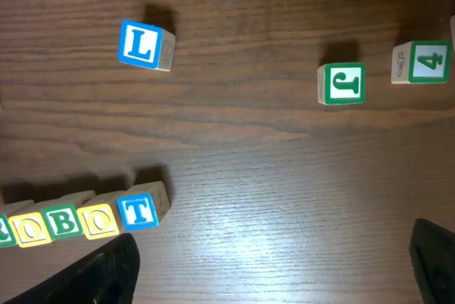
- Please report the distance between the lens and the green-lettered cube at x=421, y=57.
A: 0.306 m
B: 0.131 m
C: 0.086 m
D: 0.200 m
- D
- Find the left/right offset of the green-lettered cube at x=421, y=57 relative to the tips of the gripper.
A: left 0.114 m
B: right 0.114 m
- B
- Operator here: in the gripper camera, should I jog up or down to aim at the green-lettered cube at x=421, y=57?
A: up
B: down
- A
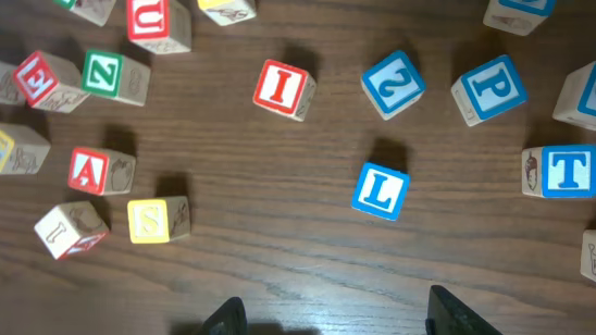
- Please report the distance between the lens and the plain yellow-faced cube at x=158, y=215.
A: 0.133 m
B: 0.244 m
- B
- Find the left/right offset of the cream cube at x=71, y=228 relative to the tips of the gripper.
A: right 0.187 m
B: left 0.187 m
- B
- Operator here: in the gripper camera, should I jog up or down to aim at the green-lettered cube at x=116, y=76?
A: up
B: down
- A
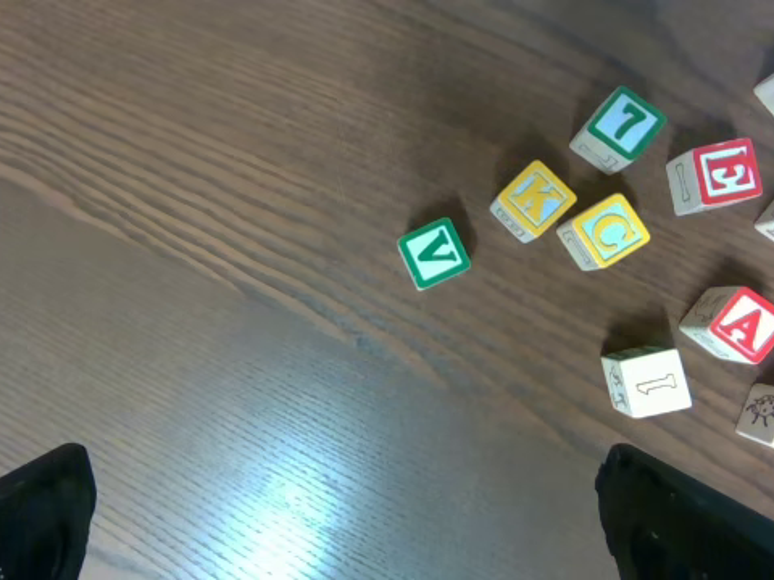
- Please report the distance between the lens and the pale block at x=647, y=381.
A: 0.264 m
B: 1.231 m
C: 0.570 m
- A
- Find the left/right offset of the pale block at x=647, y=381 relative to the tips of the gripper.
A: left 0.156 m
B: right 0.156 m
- B
